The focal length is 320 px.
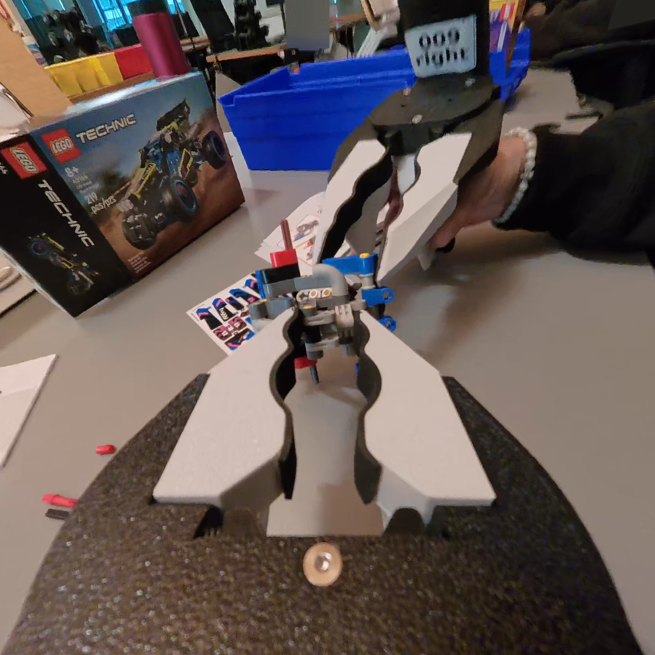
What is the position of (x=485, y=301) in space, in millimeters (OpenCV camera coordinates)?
(124, -19, 250)

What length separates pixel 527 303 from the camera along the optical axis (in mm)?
241

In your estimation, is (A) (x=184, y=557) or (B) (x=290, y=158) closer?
(A) (x=184, y=557)

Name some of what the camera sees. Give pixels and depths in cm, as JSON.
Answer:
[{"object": "grey table", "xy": [519, 378], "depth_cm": 19.7}, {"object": "Lego box", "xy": [90, 189], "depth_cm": 29.4}]

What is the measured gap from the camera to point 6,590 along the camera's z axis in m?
0.153

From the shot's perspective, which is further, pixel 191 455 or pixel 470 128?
pixel 470 128

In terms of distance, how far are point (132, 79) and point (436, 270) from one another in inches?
82.37

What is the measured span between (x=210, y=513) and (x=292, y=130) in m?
0.523

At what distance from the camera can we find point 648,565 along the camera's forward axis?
126 millimetres

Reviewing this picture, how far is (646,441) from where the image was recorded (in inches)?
6.31

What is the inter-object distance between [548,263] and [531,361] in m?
0.113

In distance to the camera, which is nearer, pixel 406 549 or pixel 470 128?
pixel 406 549

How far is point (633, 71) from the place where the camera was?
0.775m

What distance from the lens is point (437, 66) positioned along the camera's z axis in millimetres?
217

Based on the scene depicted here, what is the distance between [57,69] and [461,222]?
201.0 centimetres

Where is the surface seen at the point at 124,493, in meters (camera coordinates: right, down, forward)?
(-0.041, 0.034, 0.061)

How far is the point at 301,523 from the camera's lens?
156mm

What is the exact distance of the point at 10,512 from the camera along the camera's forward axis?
0.182m
